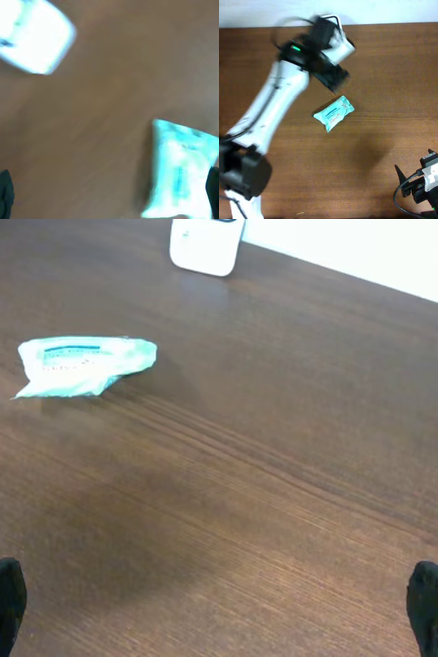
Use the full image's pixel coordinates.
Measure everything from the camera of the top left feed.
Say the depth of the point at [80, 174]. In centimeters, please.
Roughly 30.6 cm
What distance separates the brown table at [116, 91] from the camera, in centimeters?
Roughly 30.7 cm
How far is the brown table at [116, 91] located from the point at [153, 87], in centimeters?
Roughly 5.6 cm
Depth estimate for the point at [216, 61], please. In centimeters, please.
Roughly 28.8 cm
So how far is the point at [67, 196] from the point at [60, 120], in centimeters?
Roughly 11.9 cm
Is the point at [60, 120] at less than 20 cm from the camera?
No
